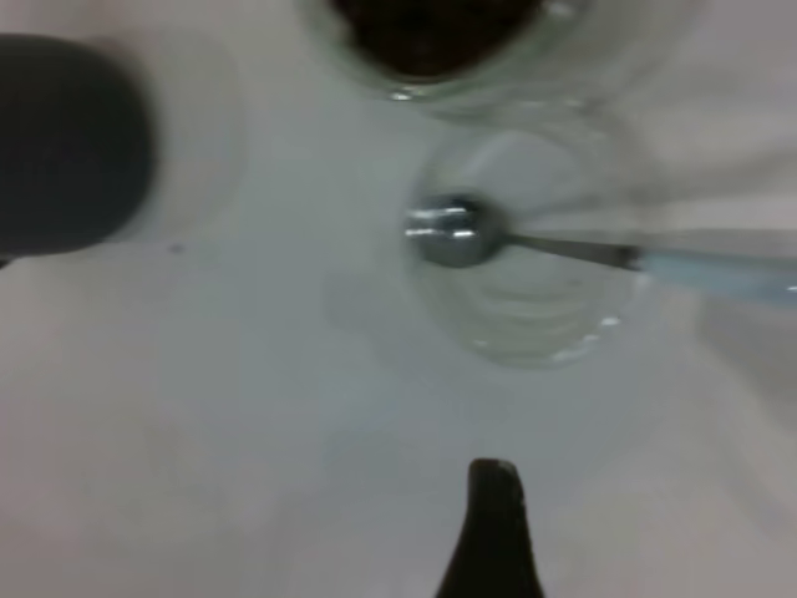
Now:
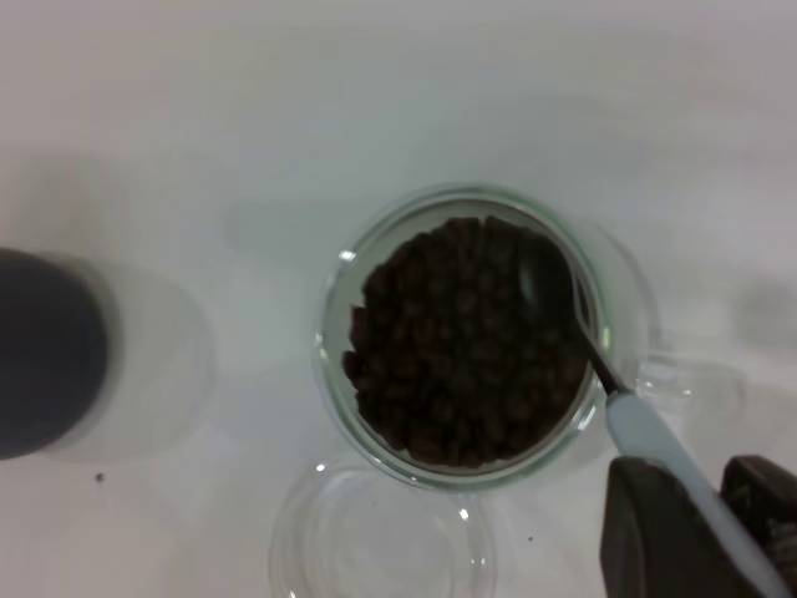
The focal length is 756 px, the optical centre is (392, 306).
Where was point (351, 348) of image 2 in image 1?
out of view
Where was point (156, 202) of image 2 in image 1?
out of view
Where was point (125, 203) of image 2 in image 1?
out of view
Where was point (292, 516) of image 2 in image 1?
[357, 233]
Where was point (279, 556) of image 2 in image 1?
[356, 276]
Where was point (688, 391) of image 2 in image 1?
out of view
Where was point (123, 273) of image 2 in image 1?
[140, 35]
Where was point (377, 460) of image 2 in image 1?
[375, 90]
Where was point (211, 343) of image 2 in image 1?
[236, 79]
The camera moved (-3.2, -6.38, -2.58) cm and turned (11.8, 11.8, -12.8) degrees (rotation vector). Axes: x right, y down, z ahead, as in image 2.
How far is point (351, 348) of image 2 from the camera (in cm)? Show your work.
In image 1: out of view, so can't triangulate
Depth: about 22.9 cm
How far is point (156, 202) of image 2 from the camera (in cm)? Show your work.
In image 1: out of view, so can't triangulate
Depth: about 34.6 cm
